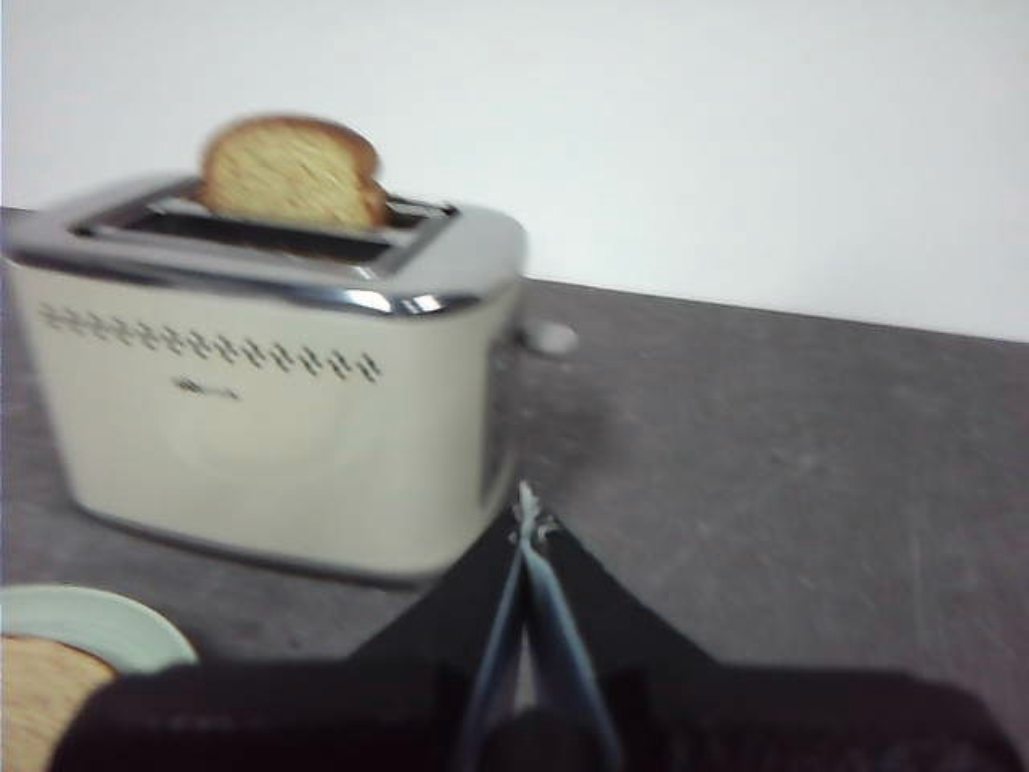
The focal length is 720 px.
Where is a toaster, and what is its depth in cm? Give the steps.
Position in the image: (266, 394)
Endpoints: (26, 339), (492, 401)
Apparent size = √((492 − 26)² + (401 − 339)²) = 470 px
Physical size ≈ 23.1 cm
Distance from the camera = focal length × physical size / apparent size = 720 × 23.1 / 470 = 35.4 cm
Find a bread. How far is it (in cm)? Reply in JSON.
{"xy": [32, 693], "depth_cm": 30.7}
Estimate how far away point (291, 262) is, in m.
0.330
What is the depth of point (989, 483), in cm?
52.7
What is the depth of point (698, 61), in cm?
67.5
